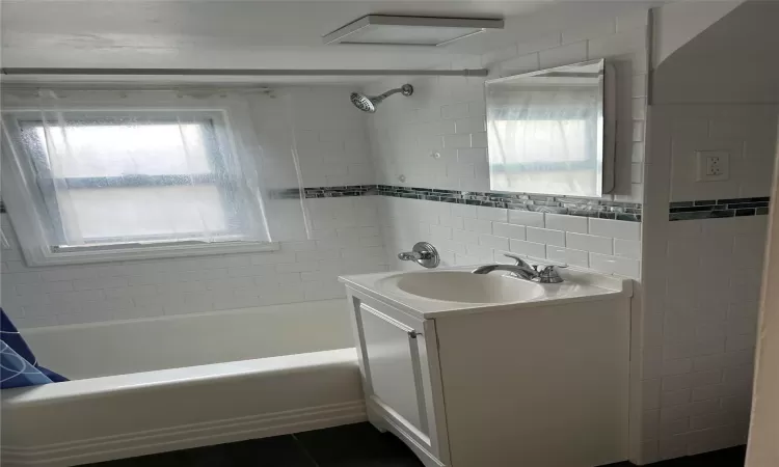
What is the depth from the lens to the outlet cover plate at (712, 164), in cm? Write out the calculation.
Edges: (696, 166), (729, 166)
Actual size across the view ≈ 10.5 cm
Size in pixels = 729 − 696 = 33 px
Focal length ≈ 560 px
Distance from the camera = focal length × actual size / size in pixels = 560 × 10.5 / 33 = 178.2 cm
